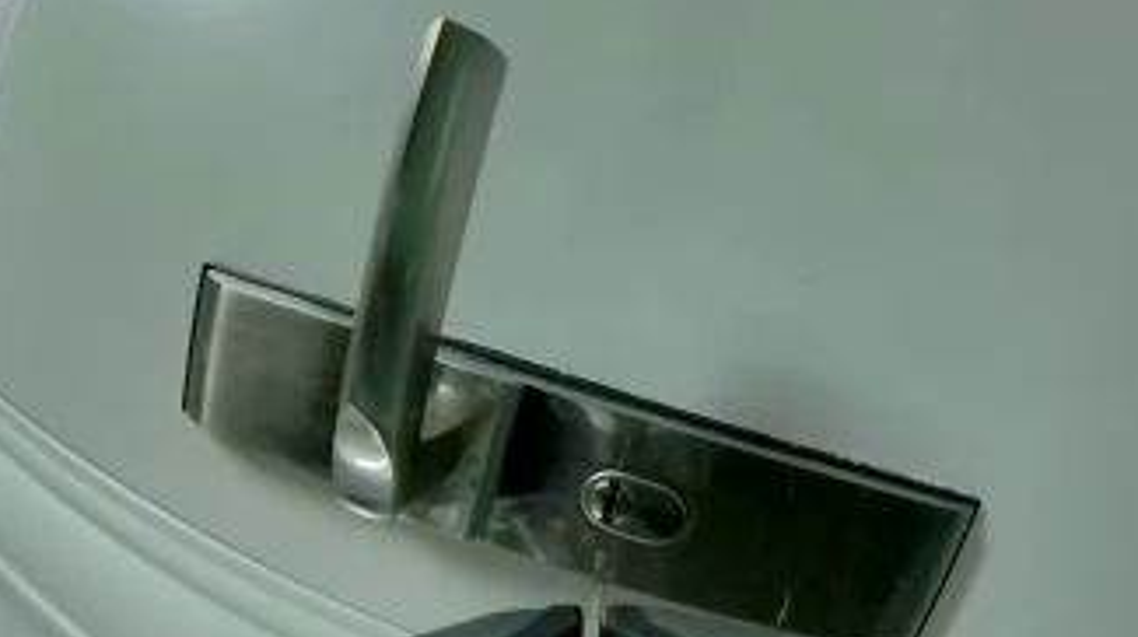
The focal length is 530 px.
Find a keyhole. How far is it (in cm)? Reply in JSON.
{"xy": [635, 512], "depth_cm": 17.6}
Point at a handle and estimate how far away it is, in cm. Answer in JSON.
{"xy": [421, 253], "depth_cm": 11.9}
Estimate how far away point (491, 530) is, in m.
0.18
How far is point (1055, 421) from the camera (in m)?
0.17
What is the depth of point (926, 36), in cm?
15.9
